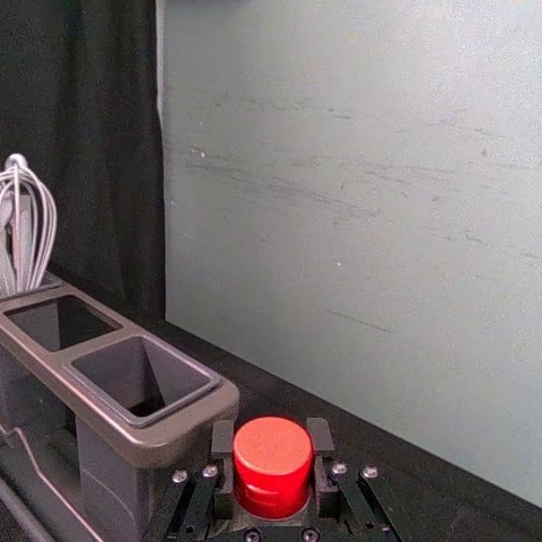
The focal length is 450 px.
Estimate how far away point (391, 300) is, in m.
0.738
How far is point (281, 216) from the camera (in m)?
0.828
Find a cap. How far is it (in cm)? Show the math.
Position in the image: (271, 456)
Edges: (234, 468), (312, 468)
Apparent span = 312 - 234 = 78 px
Physical span ≈ 2.4 cm
Distance = focal length · physical span / apparent span = 450 · 2.4 / 78 = 13.8 cm
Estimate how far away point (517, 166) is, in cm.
58.0
